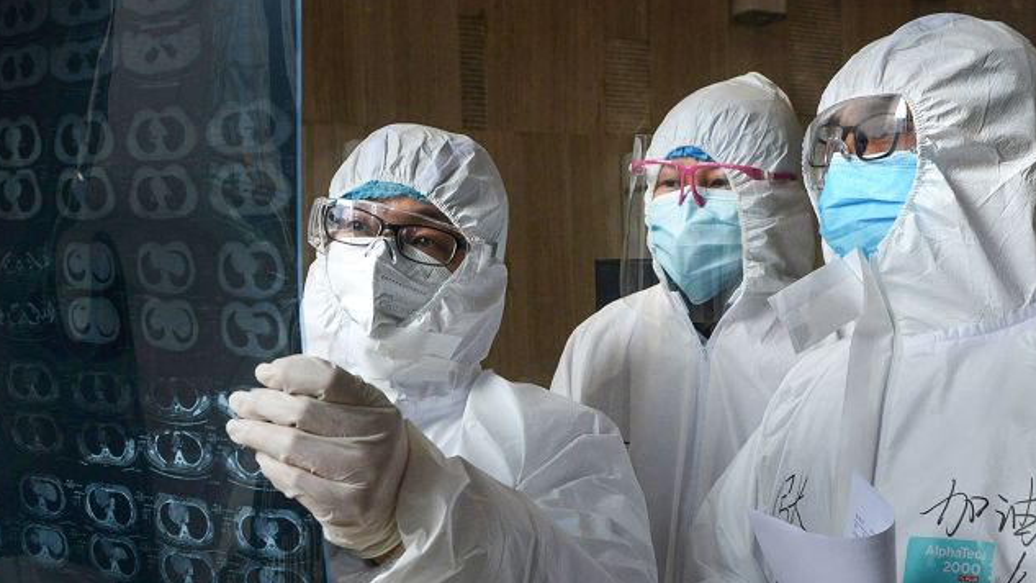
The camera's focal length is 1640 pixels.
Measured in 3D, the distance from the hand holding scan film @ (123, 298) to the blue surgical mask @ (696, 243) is 1.00m.
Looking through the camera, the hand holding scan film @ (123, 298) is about 1.15m away.
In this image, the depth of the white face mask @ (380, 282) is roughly 1.49m.
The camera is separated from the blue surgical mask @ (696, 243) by 2.03m.
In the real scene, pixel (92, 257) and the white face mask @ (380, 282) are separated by 0.36m, point to point.
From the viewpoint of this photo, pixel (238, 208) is 1.08m away.
